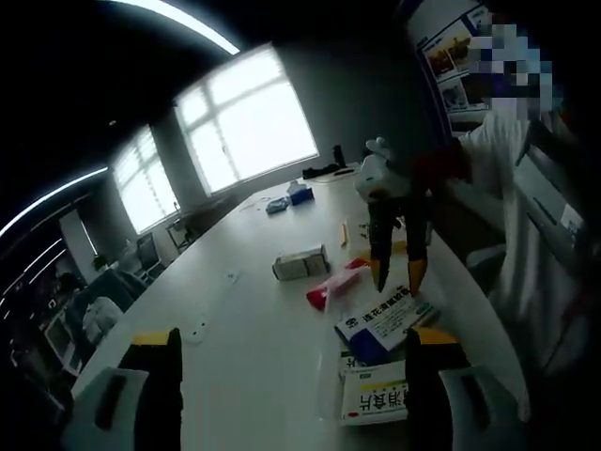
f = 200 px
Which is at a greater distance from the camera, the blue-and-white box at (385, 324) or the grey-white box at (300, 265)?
grey-white box
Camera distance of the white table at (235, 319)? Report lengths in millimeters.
411
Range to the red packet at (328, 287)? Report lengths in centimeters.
37.7
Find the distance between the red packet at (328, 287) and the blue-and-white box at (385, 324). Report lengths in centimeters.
17.3
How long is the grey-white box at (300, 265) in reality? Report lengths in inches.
5.3
